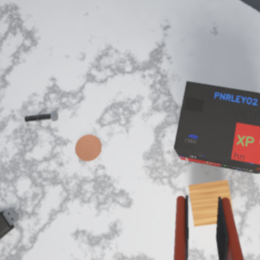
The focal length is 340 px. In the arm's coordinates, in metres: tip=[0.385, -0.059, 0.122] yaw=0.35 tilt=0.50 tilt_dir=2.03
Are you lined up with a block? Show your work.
Block: at (207, 201)
Going straight down, the gripper lands at: (201, 204)
Error right in the image ≈ 0.004 m
Error up in the image ≈ 0.003 m
Image right, in the arm's axes = (cos(yaw), sin(yaw)) = (cos(0.35), sin(0.35)) = (0.939, 0.343)
Image up, in the arm's axes = (-sin(yaw), cos(yaw)) = (-0.343, 0.939)
Move = error right · image right + error up · image up = 0.004 · (0.939, 0.343) + 0.003 · (-0.343, 0.939) = (0.003, 0.004) m
New position = tip + move = (0.385, -0.059) + (0.003, 0.004) = (0.388, -0.055) m
Distance to move = √(0.003² + 0.004²) = 0.005 m
Lined up (within 0.02 m)? 0.005 < 0.02, so yes
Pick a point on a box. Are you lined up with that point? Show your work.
Box: at (230, 128)
Going straight down, the gripper lands at: (201, 204)
Error right in the image ≈ 0.019 m
Error up in the image ≈ 0.054 m
Image right, in the arm's axes = (cos(yaw), sin(yaw)) = (cos(0.35), sin(0.35)) = (0.939, 0.343)
Image up, in the arm's axes = (-sin(yaw), cos(yaw)) = (-0.343, 0.939)
Move = error right · image right + error up · image up = 0.019 · (0.939, 0.343) + 0.054 · (-0.343, 0.939) = (-0.001, 0.057) m
New position = tip + move = (0.385, -0.059) + (-0.001, 0.057) = (0.384, -0.002) m
Distance to move = √((-0.001)² + 0.057²) = 0.057 m
Lined up (within 0.02 m)? 0.057 ≥ 0.02, so no
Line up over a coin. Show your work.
Coin: at (88, 147)
Going straight down, the gripper lands at: (201, 204)
Error right in the image ≈ -0.111 m
Error up in the image ≈ 0.047 m
Image right, in the arm's axes = (cos(yaw), sin(yaw)) = (cos(0.35), sin(0.35)) = (0.939, 0.343)
Image up, in the arm's axes = (-sin(yaw), cos(yaw)) = (-0.343, 0.939)
Move = error right · image right + error up · image up = -0.111 · (0.939, 0.343) + 0.047 · (-0.343, 0.939) = (-0.120, 0.006) m
New position = tip + move = (0.385, -0.059) + (-0.120, 0.006) = (0.265, -0.053) m
Distance to move = √((-0.120)² + 0.006²) = 0.120 m
Lined up before moving (within 0.02 m)? 0.120 ≥ 0.02, so no
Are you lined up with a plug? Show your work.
Plug: at (0, 226)
Going straight down, the gripper lands at: (201, 204)
Error right in the image ≈ -0.181 m
Error up in the image ≈ -0.027 m
Image right, in the arm's axes = (cos(yaw), sin(yaw)) = (cos(0.35), sin(0.35)) = (0.939, 0.343)
Image up, in the arm's axes = (-sin(yaw), cos(yaw)) = (-0.343, 0.939)
Move = error right · image right + error up · image up = -0.181 · (0.939, 0.343) + (-0.027) · (-0.343, 0.939) = (-0.161, -0.087) m
New position = tip + move = (0.385, -0.059) + (-0.161, -0.087) = (0.224, -0.146) m
Distance to move = √((-0.161)² + (-0.087)²) = 0.183 m
Lined up (within 0.02 m)? 0.183 ≥ 0.02, so no
